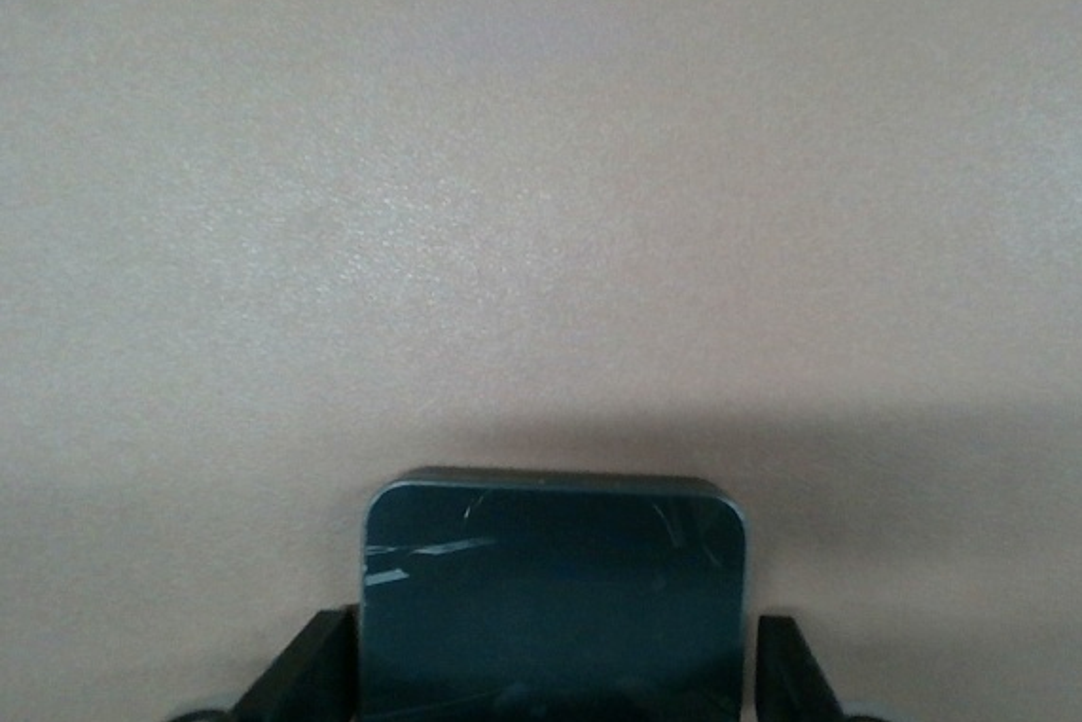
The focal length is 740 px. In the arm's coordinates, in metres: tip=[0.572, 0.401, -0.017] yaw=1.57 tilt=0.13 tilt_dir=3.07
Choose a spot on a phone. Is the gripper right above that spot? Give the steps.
Phone: pixel (554, 645)
Spot straight below the gripper: (562, 637)
Gap right in the image ≈ -0.001 m
Gap up in the image ≈ 0.007 m
Image right, in the arm's axes = (cos(yaw), sin(yaw)) = (cos(1.57), sin(1.57)) = (0.001, 1.000)
Image up, in the arm's axes = (-sin(yaw), cos(yaw)) = (-1.000, 0.001)
Move = gap right · image right + gap up · image up = -0.001 · (0.001, 1.000) + 0.007 · (-1.000, 0.001) = (-0.007, -0.001) m
New position = tip + move = (0.572, 0.401) + (-0.007, -0.001) = (0.565, 0.400) m
Length of the move = √((-0.007)² + (-0.001)²) = 0.007 m
Lined up (within 0.02 m)? 0.007 < 0.02, so yes
